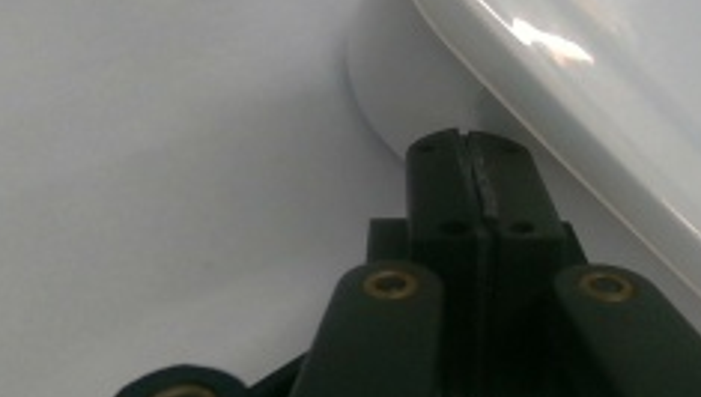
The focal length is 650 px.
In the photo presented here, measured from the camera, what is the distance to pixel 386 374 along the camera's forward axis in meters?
0.064

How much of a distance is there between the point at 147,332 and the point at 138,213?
0.022 meters

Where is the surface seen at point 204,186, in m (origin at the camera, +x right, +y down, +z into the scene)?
(-0.028, -0.002, 0.130)

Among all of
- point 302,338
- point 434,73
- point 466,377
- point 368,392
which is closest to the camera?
point 368,392

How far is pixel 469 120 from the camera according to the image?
111 mm

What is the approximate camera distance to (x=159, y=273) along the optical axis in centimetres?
12.5

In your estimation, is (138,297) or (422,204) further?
(138,297)

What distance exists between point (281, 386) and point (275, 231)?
0.203 feet

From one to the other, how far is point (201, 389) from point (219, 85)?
0.273 ft

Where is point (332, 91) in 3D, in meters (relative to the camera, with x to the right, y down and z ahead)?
(-0.003, -0.023, 0.140)

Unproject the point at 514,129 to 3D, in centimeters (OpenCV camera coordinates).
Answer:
(2.8, -1.2, 10.7)

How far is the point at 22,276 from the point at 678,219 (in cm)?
11.1

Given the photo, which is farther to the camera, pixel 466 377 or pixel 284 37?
pixel 284 37

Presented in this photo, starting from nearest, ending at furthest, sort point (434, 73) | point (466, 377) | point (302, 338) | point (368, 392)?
point (368, 392)
point (466, 377)
point (434, 73)
point (302, 338)

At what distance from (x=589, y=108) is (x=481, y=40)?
1.9cm

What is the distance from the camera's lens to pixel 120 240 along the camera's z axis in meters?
0.124

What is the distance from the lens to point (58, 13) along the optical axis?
0.437ft

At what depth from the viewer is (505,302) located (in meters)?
0.083

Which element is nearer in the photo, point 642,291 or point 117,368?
point 642,291

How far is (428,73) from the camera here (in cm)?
10.9

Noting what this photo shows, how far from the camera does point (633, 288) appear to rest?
0.244ft

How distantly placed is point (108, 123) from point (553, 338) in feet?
0.308

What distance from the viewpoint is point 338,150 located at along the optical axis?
0.137 metres
